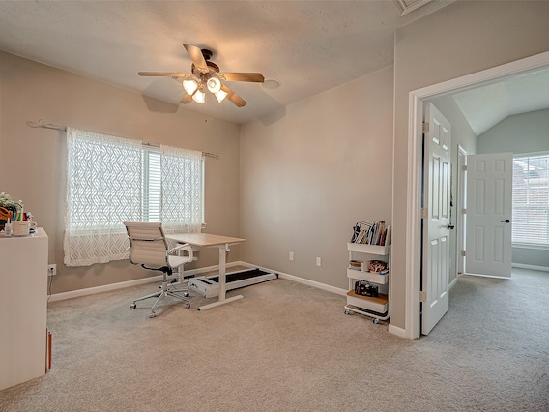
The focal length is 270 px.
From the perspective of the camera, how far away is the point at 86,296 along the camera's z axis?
127 inches

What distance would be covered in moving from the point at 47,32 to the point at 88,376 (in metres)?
2.95

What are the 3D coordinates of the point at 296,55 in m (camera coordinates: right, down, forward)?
(0.23, -1.59, 2.82)

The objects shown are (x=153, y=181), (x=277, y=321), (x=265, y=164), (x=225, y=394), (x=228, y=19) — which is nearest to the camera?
(x=225, y=394)

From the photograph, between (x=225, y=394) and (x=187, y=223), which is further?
(x=187, y=223)

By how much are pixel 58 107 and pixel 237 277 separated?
310cm

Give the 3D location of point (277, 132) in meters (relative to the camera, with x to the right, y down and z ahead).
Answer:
(0.05, -1.22, 4.41)

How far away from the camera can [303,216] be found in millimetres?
4073

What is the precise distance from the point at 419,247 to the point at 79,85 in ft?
13.8

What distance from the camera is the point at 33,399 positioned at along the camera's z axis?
1.54 metres

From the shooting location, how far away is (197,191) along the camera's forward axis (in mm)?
4415

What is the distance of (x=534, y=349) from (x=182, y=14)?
13.0ft

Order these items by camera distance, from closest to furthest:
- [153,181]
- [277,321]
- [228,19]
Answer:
[228,19] < [277,321] < [153,181]

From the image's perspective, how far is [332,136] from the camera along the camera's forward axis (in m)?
3.66

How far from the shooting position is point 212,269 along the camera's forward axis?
15.0ft

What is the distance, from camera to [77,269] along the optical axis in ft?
10.6

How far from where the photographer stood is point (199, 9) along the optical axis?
2132 mm

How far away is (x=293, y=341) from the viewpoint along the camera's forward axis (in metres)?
2.27

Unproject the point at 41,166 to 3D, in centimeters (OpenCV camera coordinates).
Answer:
(-266, -45, 301)

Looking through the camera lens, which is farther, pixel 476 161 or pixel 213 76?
pixel 476 161

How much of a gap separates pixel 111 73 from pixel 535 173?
7.22 metres

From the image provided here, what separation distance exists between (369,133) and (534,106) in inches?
152
